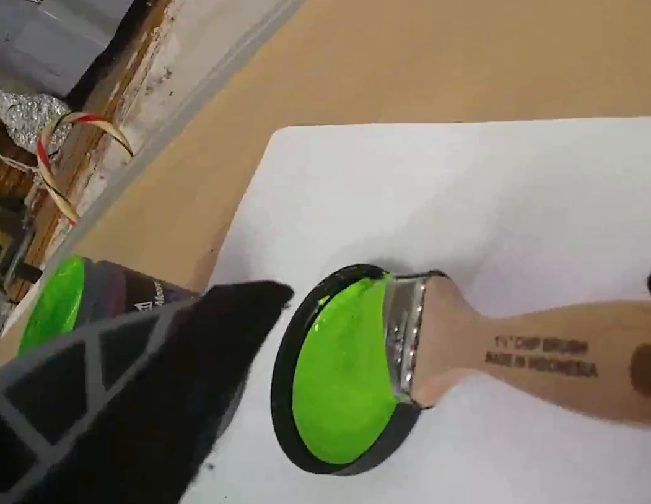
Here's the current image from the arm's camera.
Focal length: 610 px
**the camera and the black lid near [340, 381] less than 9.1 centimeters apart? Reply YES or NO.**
NO

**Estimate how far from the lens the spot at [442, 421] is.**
18.9 centimeters or so.

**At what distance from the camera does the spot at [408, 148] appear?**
About 24.9 centimeters.

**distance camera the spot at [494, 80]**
Around 22.2 centimeters.

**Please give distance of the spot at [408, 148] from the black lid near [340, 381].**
Straight line: 9.6 centimeters.

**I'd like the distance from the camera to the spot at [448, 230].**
21.3 centimeters.

